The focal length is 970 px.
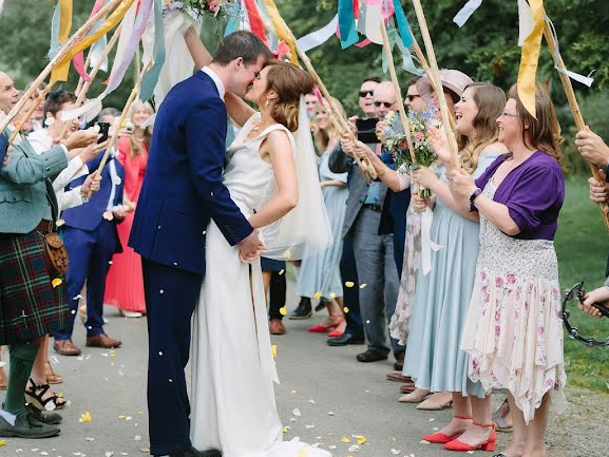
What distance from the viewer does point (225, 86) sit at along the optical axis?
19.1 ft

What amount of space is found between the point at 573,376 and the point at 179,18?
4.44 m

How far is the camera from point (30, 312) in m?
6.26

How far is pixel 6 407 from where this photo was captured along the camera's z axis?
6.47 meters

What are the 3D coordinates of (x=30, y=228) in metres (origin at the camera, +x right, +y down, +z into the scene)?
(-1.81, 0.00, 6.35)

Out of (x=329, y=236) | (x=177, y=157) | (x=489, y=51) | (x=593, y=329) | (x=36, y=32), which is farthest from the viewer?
(x=36, y=32)

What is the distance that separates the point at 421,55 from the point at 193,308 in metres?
2.10

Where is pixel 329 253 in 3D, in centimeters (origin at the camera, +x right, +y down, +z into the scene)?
(27, 27, 1038)

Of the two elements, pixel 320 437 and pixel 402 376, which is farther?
pixel 402 376

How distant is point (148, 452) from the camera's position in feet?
20.2

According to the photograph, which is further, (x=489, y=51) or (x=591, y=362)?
(x=489, y=51)

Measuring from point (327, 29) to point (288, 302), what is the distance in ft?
18.4

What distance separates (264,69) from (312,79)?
1.42 ft

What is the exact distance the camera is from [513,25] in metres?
18.9

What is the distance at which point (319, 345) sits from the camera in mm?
9678

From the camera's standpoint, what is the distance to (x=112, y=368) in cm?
847

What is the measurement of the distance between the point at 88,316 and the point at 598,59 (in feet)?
23.6

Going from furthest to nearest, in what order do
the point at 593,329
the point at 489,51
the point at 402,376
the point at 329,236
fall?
the point at 489,51 > the point at 593,329 > the point at 402,376 > the point at 329,236

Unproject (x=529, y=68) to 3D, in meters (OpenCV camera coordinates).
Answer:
(1.23, -0.88, 5.35)

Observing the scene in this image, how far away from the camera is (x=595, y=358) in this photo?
29.1 ft

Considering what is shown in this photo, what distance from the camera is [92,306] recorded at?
30.8 ft

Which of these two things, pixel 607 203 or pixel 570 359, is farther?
pixel 570 359

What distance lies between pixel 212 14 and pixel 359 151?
6.53 feet
